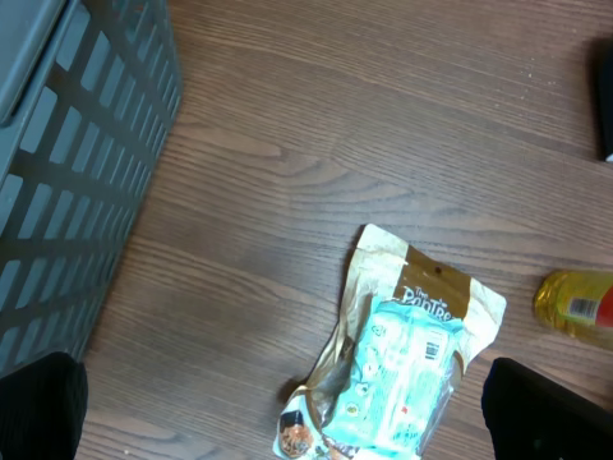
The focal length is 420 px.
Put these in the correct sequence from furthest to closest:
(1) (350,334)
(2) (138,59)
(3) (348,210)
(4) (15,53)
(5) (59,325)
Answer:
(3) (348,210), (1) (350,334), (5) (59,325), (2) (138,59), (4) (15,53)

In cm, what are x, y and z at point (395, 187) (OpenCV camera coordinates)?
(8.5, -4.1, 40.6)

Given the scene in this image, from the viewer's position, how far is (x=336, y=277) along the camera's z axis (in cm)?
39.6

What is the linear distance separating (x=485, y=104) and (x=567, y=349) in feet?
0.815

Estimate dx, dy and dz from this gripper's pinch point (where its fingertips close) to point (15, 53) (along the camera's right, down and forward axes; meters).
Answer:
(-0.084, -0.090, 0.029)

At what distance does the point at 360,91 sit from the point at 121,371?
1.152 feet

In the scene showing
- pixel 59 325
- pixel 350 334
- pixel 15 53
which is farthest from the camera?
pixel 350 334

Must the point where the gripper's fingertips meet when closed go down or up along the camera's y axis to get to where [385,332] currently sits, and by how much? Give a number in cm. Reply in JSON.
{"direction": "down", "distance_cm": 5.0}

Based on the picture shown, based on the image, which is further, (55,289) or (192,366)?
(192,366)

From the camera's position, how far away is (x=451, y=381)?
1.189 ft

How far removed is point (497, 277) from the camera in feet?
1.342

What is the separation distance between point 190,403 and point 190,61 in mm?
326

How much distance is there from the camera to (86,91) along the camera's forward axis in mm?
192

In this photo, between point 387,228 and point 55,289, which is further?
point 387,228

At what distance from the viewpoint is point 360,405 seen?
0.344 m

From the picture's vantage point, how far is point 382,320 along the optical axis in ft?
1.130

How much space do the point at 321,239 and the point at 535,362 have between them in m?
0.235

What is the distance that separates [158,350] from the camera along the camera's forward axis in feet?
1.243

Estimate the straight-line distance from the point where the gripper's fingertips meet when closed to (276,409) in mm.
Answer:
320

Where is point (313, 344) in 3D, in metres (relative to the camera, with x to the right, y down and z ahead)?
(0.006, 0.107, 0.391)

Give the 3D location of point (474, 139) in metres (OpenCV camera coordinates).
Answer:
(0.163, -0.088, 0.416)

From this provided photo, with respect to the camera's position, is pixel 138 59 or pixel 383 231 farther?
pixel 383 231

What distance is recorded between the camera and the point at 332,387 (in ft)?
1.197

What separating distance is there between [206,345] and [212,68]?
10.49 inches

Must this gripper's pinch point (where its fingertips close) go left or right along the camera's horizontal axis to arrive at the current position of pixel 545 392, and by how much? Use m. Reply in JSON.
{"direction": "right", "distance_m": 0.051}

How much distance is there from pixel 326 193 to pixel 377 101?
0.104 m

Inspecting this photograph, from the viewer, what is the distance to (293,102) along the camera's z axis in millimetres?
404
